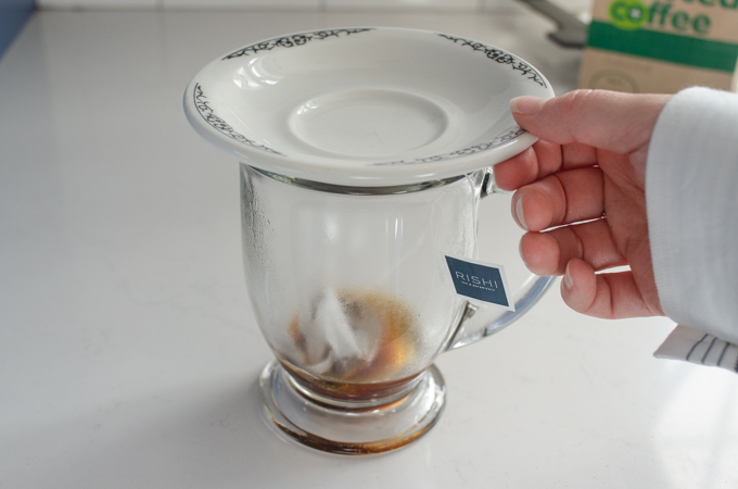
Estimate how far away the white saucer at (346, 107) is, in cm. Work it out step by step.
Edge pixels: (184, 95), (553, 95)
Actual size ≈ 22.3 cm
Size in pixels = 553 − 184 = 369 px
Focal length ≈ 670 px
Depth = focal length × actual size ÷ size in pixels = 670 × 22.3 ÷ 369 = 40.5 cm
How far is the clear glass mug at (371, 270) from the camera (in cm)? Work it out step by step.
Edge pixels: (369, 26), (369, 453)
Actual size ≈ 24.9 cm
Size in pixels = 453 − 26 = 427 px
Depth = focal length × actual size ÷ size in pixels = 670 × 24.9 ÷ 427 = 39.1 cm
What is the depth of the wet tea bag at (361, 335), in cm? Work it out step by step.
Edge pixels: (288, 334), (419, 334)
Actual size ≈ 7.6 cm
Size in pixels = 419 − 288 = 131 px
Depth = focal length × actual size ÷ size in pixels = 670 × 7.6 ÷ 131 = 38.9 cm
